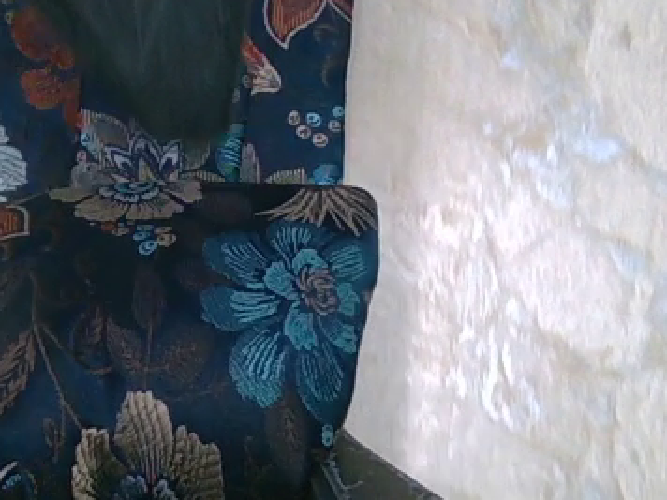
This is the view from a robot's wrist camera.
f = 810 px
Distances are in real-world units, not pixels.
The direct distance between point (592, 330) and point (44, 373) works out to 12.2 cm.
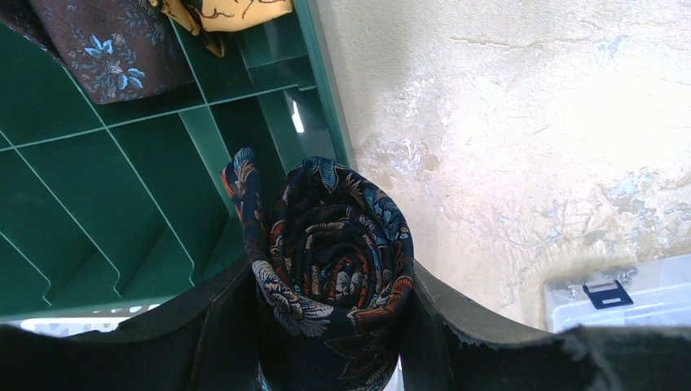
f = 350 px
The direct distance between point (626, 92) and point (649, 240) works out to 14.3 cm.
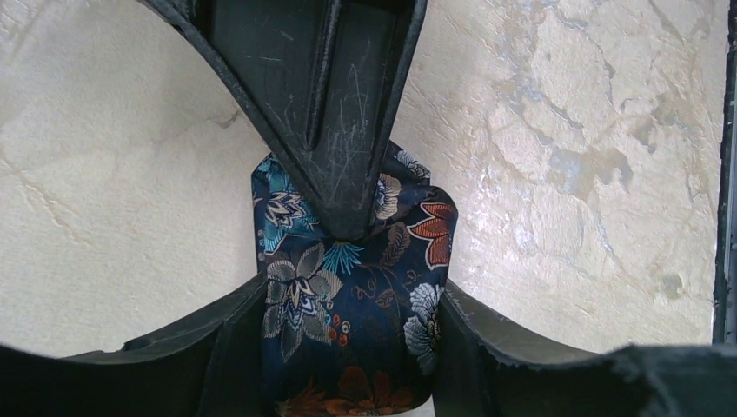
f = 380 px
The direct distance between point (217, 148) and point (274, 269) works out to 8.6 cm.
